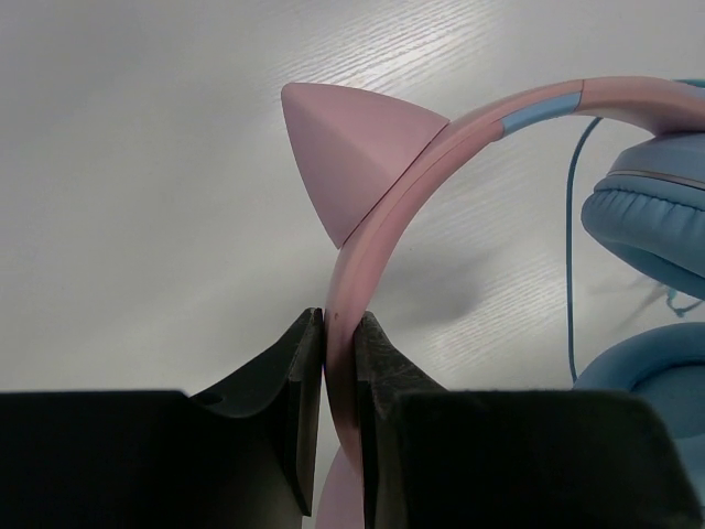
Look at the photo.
**I need the actual distance from the surface at 292,209 to the surface at 594,294, not the on-screen one. In cm, please.**
Somewhere around 23.4 centimetres.

**I need the actual distance from the surface at 530,155 to the surface at 367,298, not the on-screen one. In cm, please.**
Somewhere around 24.2 centimetres.

**I need the actual distance from the surface at 165,416 to the surface at 286,324, not the on-screen one. In cm, please.**
Somewhere around 27.3 centimetres.

**Give me the depth of the surface at 165,416. In cm, please.**
About 3.5 centimetres.

